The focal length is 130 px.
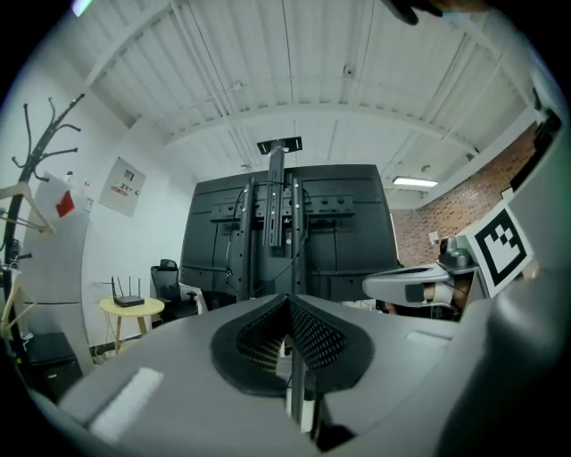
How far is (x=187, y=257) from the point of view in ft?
2.214

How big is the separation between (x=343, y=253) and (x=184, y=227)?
2.583 m

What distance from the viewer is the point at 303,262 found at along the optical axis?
1.432 feet

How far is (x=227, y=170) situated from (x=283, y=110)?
5.317ft

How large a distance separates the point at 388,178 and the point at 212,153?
3594mm

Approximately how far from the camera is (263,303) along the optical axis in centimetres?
9.3

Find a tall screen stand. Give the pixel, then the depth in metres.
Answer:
(277, 215), 0.537 metres

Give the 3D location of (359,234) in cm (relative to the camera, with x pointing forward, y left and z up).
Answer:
(53.6, -33.3, -2.5)

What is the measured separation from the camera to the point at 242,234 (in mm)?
495

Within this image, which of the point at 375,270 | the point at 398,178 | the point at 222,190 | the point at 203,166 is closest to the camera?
the point at 375,270

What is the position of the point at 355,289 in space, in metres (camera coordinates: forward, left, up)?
(0.461, -0.282, -0.239)

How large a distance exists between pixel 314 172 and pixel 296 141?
0.681 ft

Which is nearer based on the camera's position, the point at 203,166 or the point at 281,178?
the point at 281,178

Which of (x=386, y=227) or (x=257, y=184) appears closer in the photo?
(x=386, y=227)

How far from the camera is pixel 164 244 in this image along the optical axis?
1.617 meters

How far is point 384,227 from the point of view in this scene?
0.522 meters

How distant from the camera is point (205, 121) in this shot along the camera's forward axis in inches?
54.35

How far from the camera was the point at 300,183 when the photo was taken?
1.692 feet
